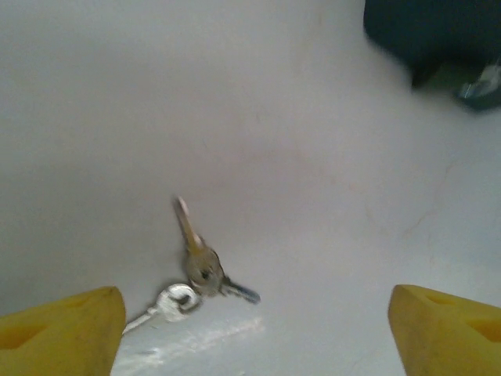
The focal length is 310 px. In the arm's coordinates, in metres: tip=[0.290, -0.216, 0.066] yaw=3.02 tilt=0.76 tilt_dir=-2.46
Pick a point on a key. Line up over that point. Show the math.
Key: at (200, 269)
Where the gripper would land: (196, 271)
Offset right in the picture: about 0.002 m
Offset up in the picture: about 0.000 m
Picture right, in the arm's axes = (cos(yaw), sin(yaw)) = (cos(3.02), sin(3.02)) = (-0.993, 0.121)
Picture up, in the arm's axes = (-sin(yaw), cos(yaw)) = (-0.121, -0.993)
Move = offset right * picture right + offset up * picture up = 0.002 * (-0.993, 0.121) + 0.000 * (-0.121, -0.993) = (-0.002, 0.000) m
Goal = tip + move = (0.290, -0.216) + (-0.002, 0.000) = (0.288, -0.216) m
Length of the move = sqrt((-0.002)^2 + 0.000^2) = 0.002 m
Already lined up (within 0.02 m)? 0.002 < 0.02, so yes
